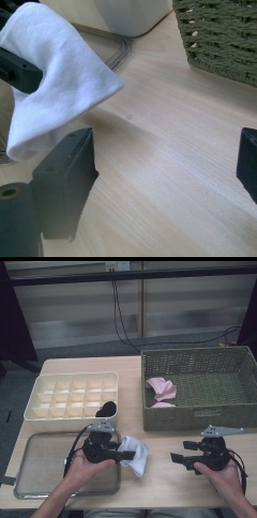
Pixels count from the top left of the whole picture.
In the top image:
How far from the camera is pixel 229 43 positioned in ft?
0.540

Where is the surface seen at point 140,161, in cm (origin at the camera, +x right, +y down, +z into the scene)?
(1.0, 2.5, 18.2)

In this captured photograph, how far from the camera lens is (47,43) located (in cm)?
16.3

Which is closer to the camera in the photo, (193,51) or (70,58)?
(70,58)

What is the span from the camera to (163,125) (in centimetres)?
19.3

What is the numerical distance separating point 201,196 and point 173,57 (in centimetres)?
15.1

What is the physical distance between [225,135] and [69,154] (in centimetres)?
12.2

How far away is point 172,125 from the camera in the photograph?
0.189 metres

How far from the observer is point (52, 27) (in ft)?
0.536

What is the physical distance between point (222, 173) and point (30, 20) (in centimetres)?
16.6

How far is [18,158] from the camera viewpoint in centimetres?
18.1

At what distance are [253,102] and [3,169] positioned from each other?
0.242 meters

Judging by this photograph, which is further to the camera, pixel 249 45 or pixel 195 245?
pixel 249 45

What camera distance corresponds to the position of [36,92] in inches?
6.59

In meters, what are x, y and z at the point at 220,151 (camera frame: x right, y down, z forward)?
(0.064, 0.016, 0.158)

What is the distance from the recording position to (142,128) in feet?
0.659

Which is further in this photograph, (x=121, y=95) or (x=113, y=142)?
(x=121, y=95)
